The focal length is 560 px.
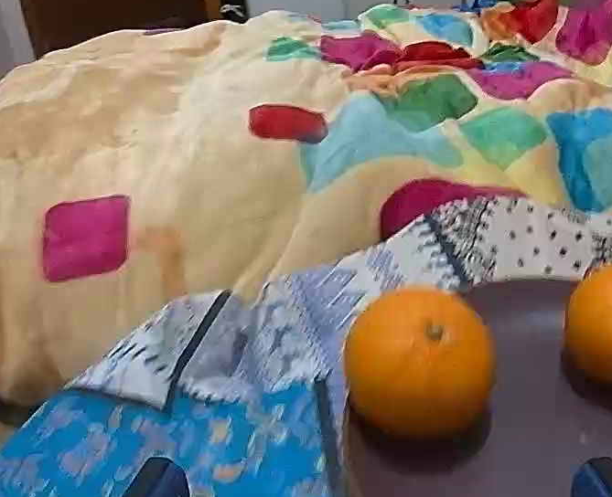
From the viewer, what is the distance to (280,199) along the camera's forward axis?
498 mm

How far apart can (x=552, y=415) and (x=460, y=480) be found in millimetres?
59

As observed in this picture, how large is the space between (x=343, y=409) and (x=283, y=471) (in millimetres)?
46

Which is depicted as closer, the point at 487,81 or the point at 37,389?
the point at 37,389

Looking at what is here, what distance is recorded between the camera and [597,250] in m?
0.369

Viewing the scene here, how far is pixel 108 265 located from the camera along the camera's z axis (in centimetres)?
47.1

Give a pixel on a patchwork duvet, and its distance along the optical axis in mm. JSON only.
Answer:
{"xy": [381, 138], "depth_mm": 491}

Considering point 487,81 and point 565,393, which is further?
point 487,81

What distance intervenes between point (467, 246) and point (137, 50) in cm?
64.4

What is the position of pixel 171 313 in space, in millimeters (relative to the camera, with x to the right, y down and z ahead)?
(-99, 46, 404)

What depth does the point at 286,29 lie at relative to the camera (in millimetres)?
864

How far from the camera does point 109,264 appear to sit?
1.546 ft

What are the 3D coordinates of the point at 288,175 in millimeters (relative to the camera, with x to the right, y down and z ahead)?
(-16, -67, 514)

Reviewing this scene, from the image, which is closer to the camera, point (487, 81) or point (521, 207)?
point (521, 207)

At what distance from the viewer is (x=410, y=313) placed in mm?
232

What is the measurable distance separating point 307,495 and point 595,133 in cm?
48.4

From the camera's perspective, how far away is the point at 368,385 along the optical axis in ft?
0.743

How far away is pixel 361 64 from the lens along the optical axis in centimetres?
82.6
